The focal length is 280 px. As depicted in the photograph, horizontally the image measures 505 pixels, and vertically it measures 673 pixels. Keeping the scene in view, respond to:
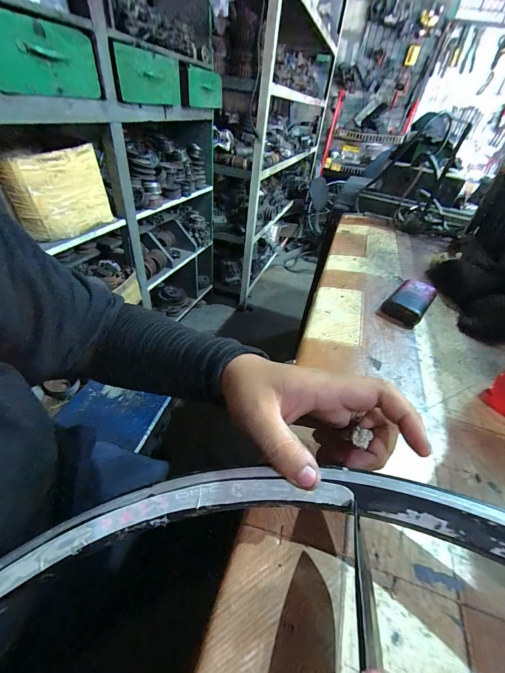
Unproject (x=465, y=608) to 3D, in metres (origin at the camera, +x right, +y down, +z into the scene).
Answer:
(0.114, 0.145, 0.151)

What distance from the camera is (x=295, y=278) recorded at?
2231 mm

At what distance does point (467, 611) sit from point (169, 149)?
4.901ft

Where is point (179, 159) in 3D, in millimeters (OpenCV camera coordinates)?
(-317, -772, 1232)

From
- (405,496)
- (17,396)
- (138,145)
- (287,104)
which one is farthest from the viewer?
(287,104)

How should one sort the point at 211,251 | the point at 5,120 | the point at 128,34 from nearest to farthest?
1. the point at 5,120
2. the point at 128,34
3. the point at 211,251

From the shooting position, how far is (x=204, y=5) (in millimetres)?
1020

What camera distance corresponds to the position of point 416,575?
0.521 feet

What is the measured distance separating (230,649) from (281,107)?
9.811ft

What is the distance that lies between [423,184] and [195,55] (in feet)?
3.22

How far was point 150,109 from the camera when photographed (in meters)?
0.84

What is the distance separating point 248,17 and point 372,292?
140.9 centimetres

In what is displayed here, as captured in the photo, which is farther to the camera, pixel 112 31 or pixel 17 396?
pixel 112 31

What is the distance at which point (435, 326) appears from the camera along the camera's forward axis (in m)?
0.36

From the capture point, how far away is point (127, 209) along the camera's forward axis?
89.6 centimetres

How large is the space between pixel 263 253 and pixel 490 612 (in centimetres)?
192.3

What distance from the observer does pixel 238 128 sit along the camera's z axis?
4.961 ft

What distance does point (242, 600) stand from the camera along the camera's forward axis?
0.15 m

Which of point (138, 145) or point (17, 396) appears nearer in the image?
point (17, 396)

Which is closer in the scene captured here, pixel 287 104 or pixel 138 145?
pixel 138 145

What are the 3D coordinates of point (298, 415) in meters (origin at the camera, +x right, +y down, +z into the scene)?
(0.030, 0.051, 0.183)

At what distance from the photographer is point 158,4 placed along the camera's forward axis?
1033 millimetres

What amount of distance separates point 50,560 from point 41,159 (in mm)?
800
